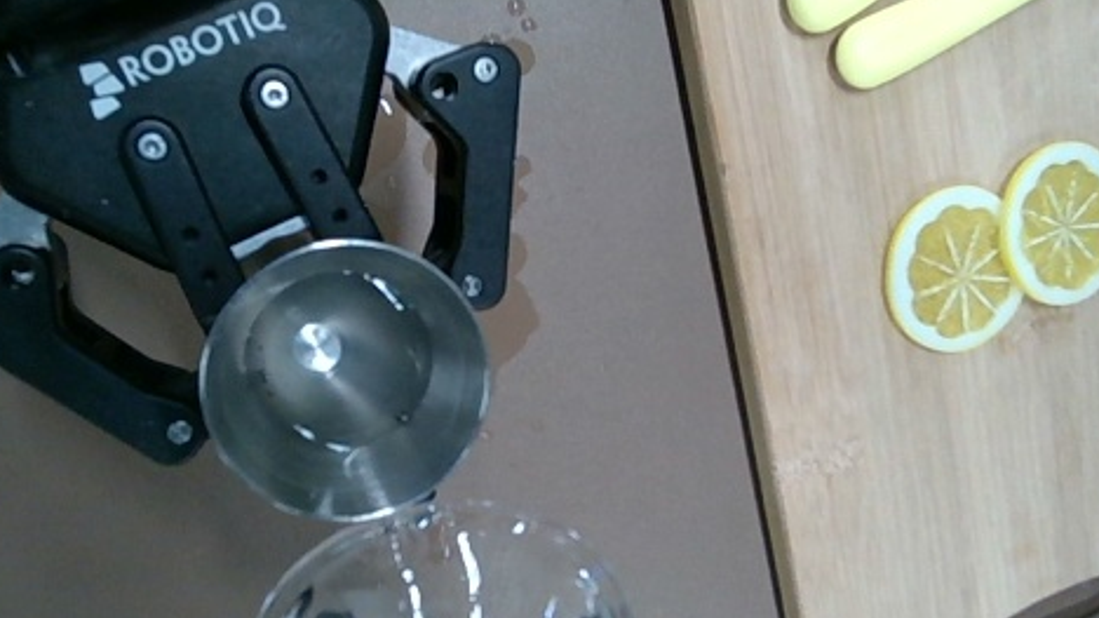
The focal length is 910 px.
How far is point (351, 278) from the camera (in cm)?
14.2
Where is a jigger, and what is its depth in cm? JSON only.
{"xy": [344, 379], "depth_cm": 14.7}
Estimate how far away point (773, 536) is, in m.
0.34
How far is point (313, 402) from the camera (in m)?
0.15
